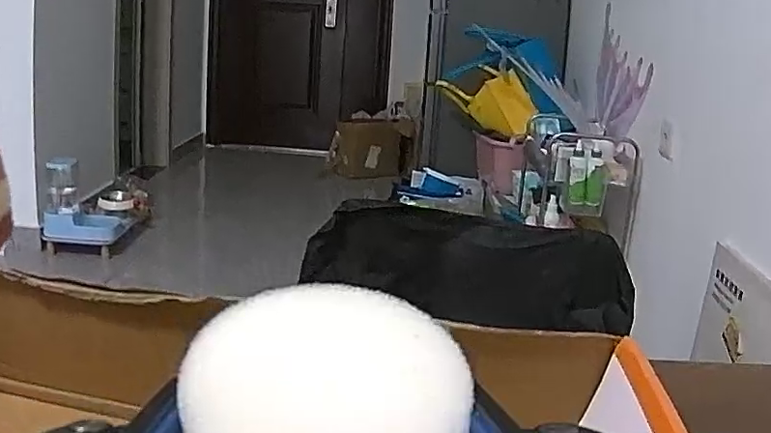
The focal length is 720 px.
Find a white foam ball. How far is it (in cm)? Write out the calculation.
Pixel: (325, 407)
Edge pixels: (183, 431), (467, 431)
Apparent span = 467 - 183 = 284 px
True span ≈ 4.7 cm
Depth = focal length × true span / apparent span = 720 × 4.7 / 284 = 11.9 cm
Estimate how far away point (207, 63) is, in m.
4.62
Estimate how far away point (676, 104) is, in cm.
152.2
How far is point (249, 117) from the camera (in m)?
4.72
